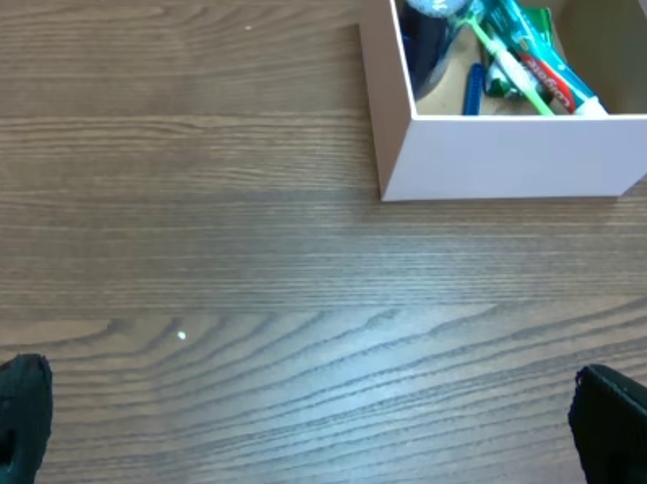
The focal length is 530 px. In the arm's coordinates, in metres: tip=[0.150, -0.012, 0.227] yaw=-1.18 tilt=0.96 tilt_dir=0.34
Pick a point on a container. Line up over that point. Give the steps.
Container: at (529, 155)
Going straight down, the gripper lands at: (284, 454)
Offset right in the image ≈ 0.149 m
Offset up in the image ≈ 0.170 m
Image right, in the arm's axes = (cos(yaw), sin(yaw)) = (cos(-1.18), sin(-1.18)) = (0.381, -0.925)
Image up, in the arm's axes = (-sin(yaw), cos(yaw)) = (0.925, 0.381)
Move = offset right × image right + offset up × image up = 0.149 × (0.381, -0.925) + 0.170 × (0.925, 0.381) = (0.214, -0.073) m
Goal = tip + move = (0.150, -0.012) + (0.214, -0.073) = (0.364, -0.085) m
Distance to move = √(0.214² + (-0.073)²) = 0.226 m
Lined up already (within 0.02 m)? 0.226 ≥ 0.02, so no
